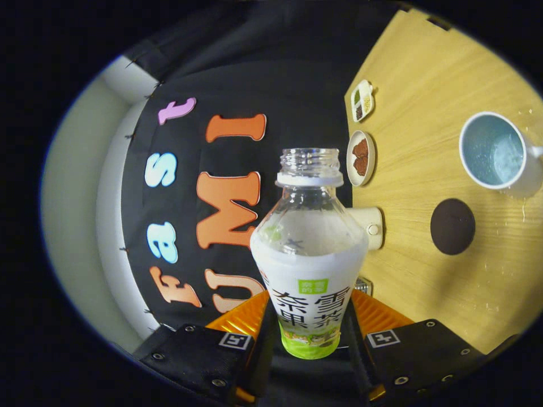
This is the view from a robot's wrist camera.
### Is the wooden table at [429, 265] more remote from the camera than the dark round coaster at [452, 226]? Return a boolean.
True

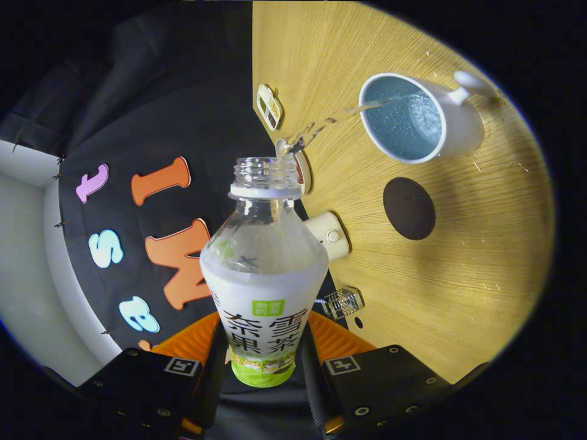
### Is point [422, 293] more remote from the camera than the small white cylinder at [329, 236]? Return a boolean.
False

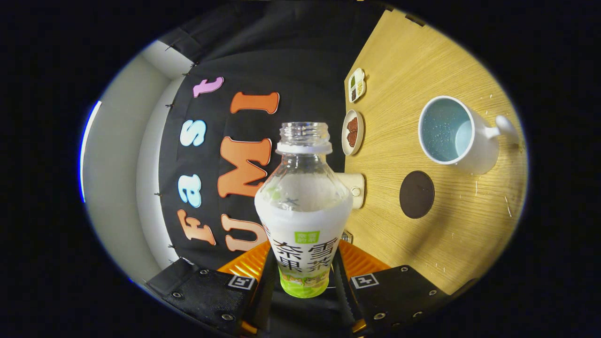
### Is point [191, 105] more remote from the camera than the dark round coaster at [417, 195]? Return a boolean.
True

